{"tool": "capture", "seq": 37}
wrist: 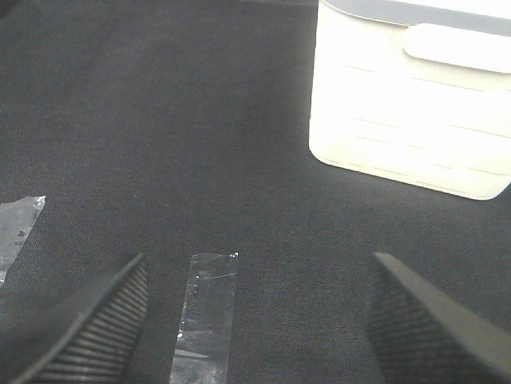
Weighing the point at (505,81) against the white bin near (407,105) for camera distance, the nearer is the point at (505,81).
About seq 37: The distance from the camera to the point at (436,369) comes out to 79 millimeters.
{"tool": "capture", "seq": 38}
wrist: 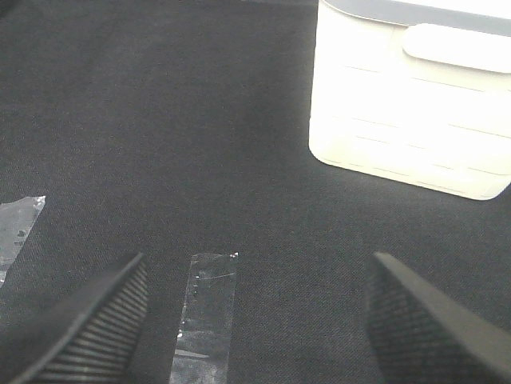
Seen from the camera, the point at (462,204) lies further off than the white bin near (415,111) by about 70 millimeters.
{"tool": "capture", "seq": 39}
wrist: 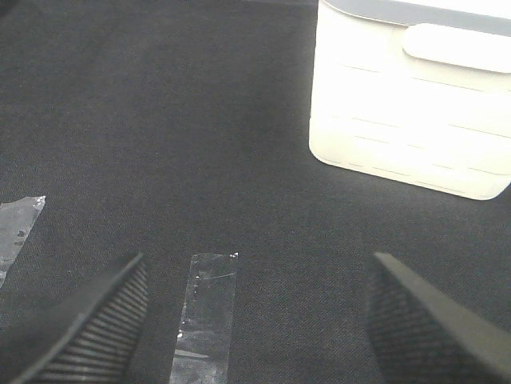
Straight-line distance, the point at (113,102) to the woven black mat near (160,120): 71 millimeters.
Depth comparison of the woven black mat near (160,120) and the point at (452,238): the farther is the woven black mat near (160,120).
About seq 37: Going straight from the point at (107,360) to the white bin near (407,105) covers 323 millimeters.
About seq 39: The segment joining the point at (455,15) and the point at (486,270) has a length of 232 millimeters.
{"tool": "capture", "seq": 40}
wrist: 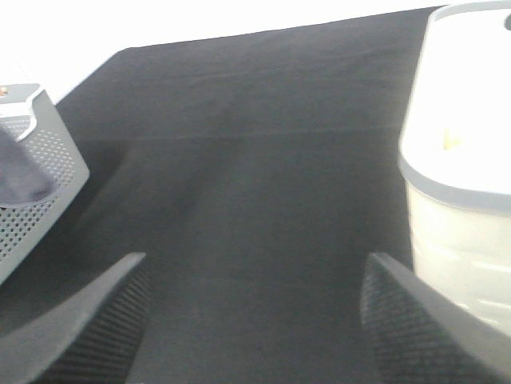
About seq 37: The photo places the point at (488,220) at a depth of 410 millimeters.
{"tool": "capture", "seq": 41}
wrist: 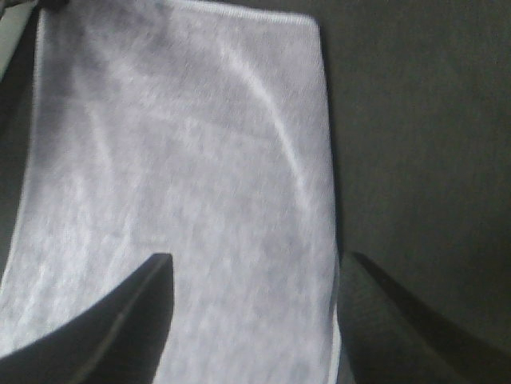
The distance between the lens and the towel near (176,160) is 335 millimeters.
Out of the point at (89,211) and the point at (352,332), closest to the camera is the point at (352,332).
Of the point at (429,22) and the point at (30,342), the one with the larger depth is the point at (30,342).
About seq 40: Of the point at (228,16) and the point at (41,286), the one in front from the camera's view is the point at (41,286).
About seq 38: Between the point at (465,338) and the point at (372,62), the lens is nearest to the point at (465,338).
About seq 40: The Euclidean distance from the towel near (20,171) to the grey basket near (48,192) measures 57 millimeters.
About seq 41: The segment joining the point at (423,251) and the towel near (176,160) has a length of 200 millimeters.
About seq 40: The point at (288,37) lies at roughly 998 millimeters from the camera.
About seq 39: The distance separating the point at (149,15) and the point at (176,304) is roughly 474 millimeters.
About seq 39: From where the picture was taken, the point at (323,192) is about 428 millimeters away.
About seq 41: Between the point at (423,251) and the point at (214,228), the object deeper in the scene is the point at (214,228).
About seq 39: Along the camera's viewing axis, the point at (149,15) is 635 millimeters out.
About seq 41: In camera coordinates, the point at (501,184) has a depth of 250 millimeters.
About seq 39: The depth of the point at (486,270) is 376 millimeters.
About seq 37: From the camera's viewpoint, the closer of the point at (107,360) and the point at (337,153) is the point at (107,360).
